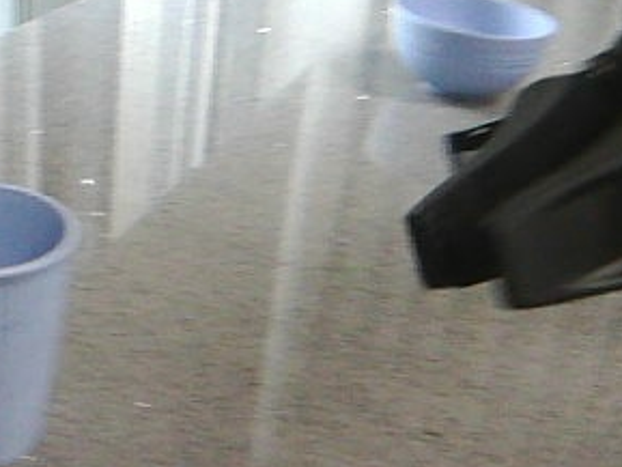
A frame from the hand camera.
Question: Where in the image can you see the blue bowl?
Answer: column 472, row 39

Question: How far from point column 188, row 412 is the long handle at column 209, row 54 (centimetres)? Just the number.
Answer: not in frame

Question: What's the distance from my viewpoint to point column 429, row 59 (centimetres)? Just the number.
Answer: 98.0

